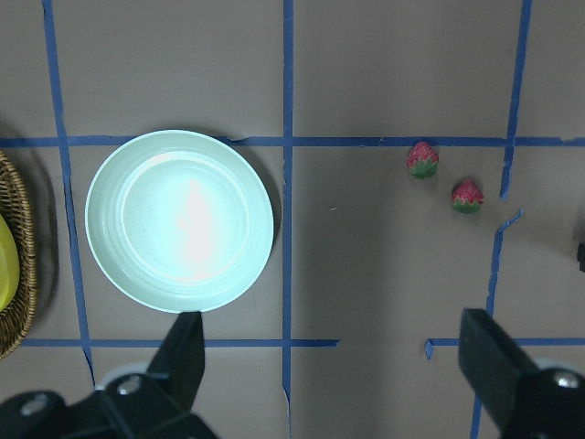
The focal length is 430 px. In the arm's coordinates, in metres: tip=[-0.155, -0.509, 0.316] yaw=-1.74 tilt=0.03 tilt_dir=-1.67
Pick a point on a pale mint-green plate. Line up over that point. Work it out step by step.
Pale mint-green plate: at (180, 219)
Spot straight below the gripper: (307, 195)
Error right in the image ≈ -0.137 m
Error up in the image ≈ -0.022 m
Image right, in the arm's axes = (cos(yaw), sin(yaw)) = (cos(-1.74), sin(-1.74)) = (-0.168, -0.986)
Image up, in the arm's axes = (-sin(yaw), cos(yaw)) = (0.986, -0.168)
Move = error right × image right + error up × image up = -0.137 × (-0.168, -0.986) + (-0.022) × (0.986, -0.168) = (0.001, 0.139) m
Goal = tip + move = (-0.155, -0.509) + (0.001, 0.139) = (-0.154, -0.370) m
Length of the move = √(0.001² + 0.139²) = 0.139 m
Lined up before the move (within 0.02 m)? 0.139 ≥ 0.02, so no
